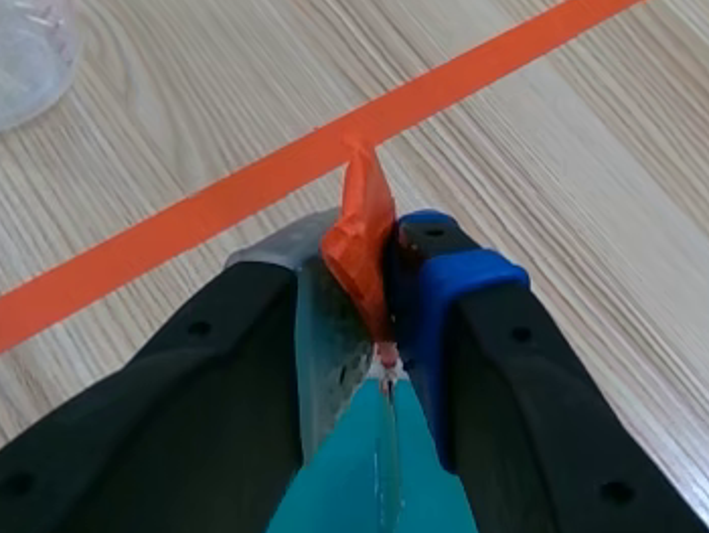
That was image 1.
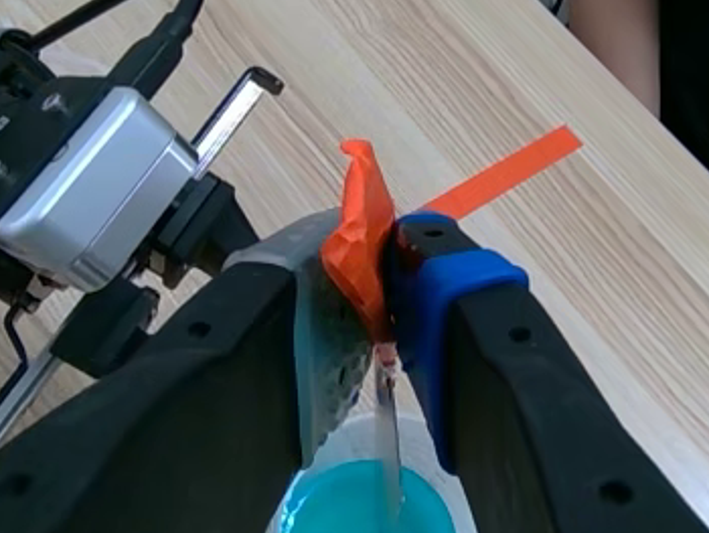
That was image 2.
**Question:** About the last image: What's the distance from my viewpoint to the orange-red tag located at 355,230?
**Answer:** around 11.2 centimetres

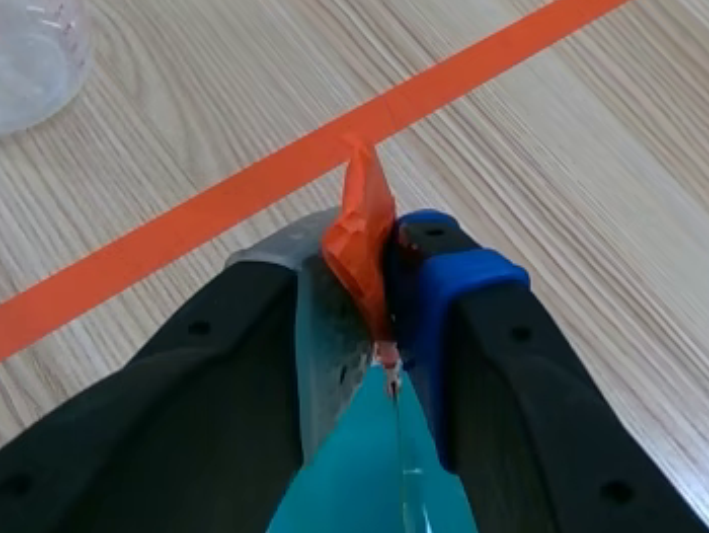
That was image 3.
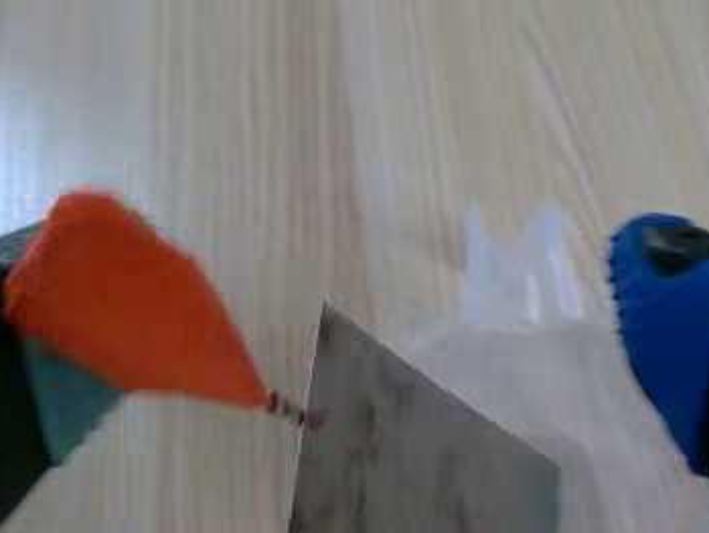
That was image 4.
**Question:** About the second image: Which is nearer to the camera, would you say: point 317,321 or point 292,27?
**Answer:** point 317,321

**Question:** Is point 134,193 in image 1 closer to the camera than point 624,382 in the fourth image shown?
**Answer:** no

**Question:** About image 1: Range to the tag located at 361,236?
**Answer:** around 11.4 centimetres

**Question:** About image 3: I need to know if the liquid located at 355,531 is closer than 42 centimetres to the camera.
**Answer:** yes

